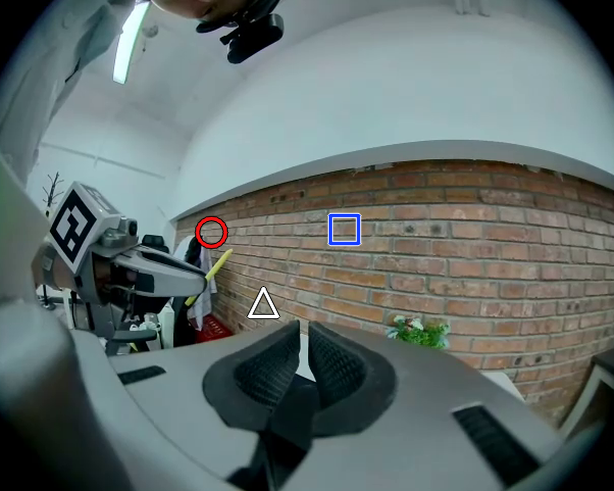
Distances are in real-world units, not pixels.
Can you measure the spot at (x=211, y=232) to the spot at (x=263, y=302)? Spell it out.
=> ninety centimetres
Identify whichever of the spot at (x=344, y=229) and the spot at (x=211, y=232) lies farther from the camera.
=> the spot at (x=211, y=232)
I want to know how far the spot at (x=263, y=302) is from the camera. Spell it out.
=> seventy-nine centimetres
